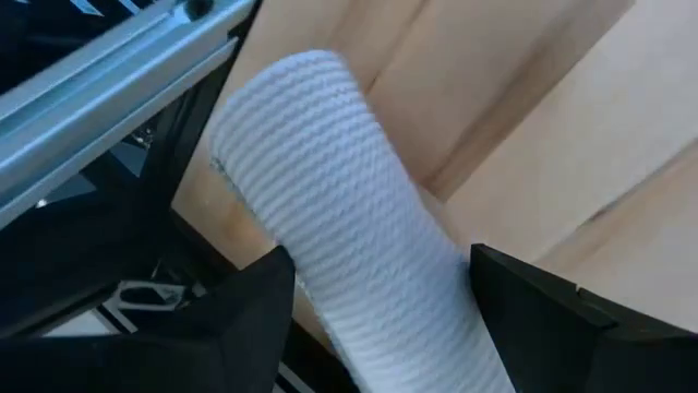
I want to know how far the point at x=95, y=283 is from the camera.

13.4 cm from the camera.

What is the distance between the point at x=516, y=186 and the point at x=279, y=91, measured point to point?

Just about 7.9 cm.

How far is the point at x=279, y=91 from where the picture was taken?

That's 9.5 cm.

Which sits in front relative to the camera, the point at x=244, y=360 or the point at x=516, y=186?

Looks like the point at x=244, y=360.

From this vantage point, how far off is the point at x=417, y=76?

11.6 cm or so.

